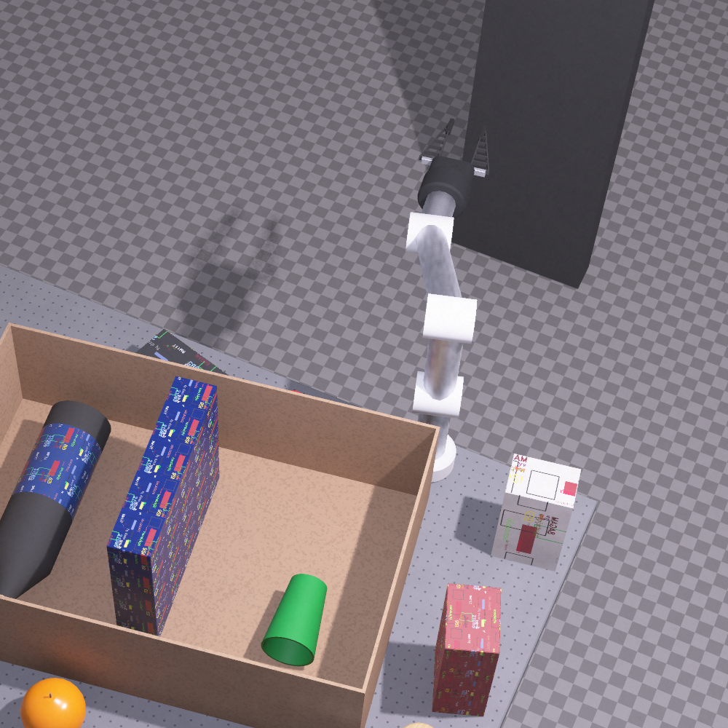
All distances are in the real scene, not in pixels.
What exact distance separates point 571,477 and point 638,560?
3.760 ft

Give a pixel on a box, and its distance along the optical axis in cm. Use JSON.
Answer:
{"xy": [536, 512], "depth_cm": 225.6}

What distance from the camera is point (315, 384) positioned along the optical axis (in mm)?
3560

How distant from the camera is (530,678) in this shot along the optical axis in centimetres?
318.2

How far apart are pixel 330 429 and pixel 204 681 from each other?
1.311 feet

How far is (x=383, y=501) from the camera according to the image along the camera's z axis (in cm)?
240.4

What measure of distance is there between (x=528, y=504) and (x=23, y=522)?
655mm

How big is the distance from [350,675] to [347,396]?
1349 millimetres

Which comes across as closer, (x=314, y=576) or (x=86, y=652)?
(x=86, y=652)

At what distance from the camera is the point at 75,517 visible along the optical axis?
2360 mm

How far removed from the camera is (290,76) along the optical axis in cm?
410.3

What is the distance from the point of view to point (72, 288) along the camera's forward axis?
3675 millimetres

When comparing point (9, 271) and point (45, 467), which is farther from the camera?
point (9, 271)

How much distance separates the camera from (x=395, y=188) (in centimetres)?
390.4

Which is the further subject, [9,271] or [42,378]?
[9,271]

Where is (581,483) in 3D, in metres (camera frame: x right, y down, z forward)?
(0.432, 0.238, 3.449)

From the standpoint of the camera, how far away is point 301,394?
2.300 meters

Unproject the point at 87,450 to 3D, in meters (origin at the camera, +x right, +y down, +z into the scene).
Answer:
(-0.373, 0.117, 2.340)
